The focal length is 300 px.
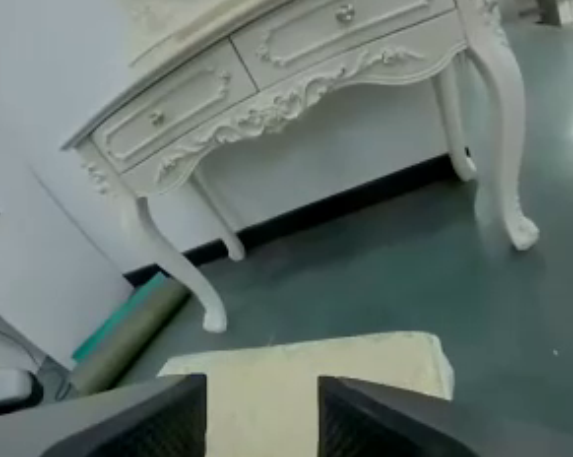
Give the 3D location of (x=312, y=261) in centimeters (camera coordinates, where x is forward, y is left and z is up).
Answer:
(104.0, -9.0, -11.4)

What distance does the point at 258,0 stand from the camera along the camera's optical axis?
42.3 centimetres

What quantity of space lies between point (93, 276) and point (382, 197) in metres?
1.388

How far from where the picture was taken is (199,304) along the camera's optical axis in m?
1.136

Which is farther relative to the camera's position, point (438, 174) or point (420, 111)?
point (438, 174)

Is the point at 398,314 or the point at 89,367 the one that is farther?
the point at 89,367

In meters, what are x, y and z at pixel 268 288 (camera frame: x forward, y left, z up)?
(1.030, 0.061, -0.212)

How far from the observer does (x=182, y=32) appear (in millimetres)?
698

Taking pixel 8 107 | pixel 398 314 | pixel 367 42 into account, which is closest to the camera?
pixel 367 42

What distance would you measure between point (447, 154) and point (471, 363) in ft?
2.382

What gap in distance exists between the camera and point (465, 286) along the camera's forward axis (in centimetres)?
68.9

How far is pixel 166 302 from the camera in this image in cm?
116.5

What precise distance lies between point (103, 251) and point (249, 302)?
35.28 inches

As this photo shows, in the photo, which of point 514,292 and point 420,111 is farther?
point 420,111

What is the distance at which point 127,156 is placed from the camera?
0.590 meters

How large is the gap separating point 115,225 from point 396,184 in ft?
4.050

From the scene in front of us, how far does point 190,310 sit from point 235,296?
0.218 m

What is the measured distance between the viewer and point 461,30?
436 mm

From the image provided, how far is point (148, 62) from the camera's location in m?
0.718

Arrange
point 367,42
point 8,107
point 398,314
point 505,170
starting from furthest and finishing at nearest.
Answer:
point 8,107 → point 398,314 → point 505,170 → point 367,42

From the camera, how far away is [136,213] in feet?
2.308

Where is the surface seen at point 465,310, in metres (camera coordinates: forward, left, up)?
(0.643, -0.426, -0.192)

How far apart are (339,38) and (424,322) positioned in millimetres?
637
